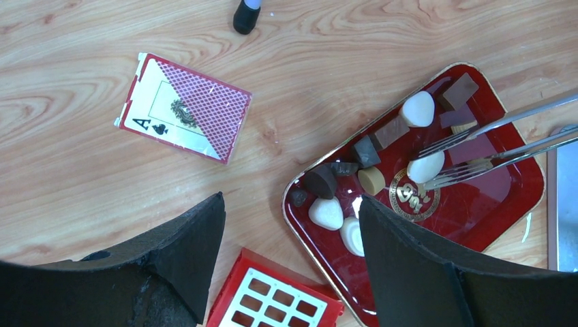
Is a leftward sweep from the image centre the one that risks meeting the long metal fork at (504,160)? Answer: No
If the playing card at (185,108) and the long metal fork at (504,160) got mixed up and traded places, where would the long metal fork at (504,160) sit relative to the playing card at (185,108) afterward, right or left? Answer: Left
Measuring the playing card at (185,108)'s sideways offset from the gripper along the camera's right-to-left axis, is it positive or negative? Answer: Positive
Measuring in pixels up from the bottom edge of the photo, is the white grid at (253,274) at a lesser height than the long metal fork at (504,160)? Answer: Yes
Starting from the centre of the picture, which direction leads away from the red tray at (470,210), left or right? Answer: Left
